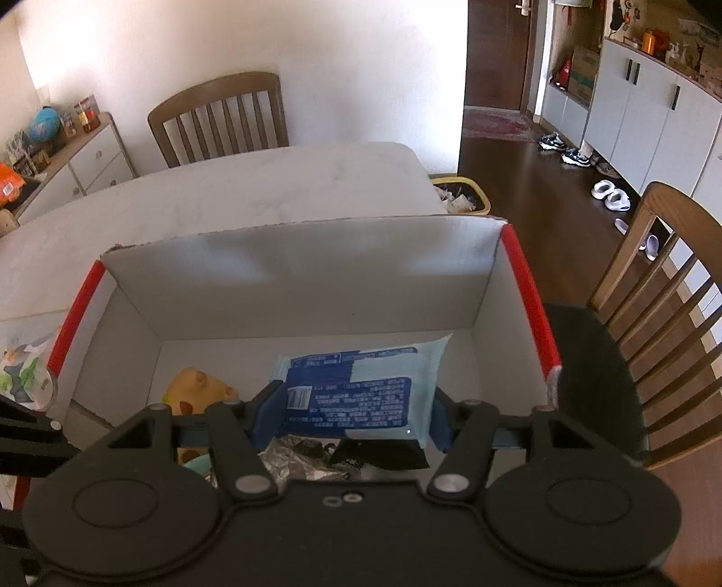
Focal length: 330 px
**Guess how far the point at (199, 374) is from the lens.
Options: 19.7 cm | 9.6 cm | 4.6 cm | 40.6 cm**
19.7 cm

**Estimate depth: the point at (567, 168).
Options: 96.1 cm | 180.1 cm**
180.1 cm

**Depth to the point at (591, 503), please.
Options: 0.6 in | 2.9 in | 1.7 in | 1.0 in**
1.7 in

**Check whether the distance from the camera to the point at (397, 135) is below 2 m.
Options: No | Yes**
Yes

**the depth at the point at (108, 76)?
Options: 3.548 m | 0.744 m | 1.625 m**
0.744 m

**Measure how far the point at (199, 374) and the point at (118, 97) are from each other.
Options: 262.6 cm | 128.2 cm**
128.2 cm

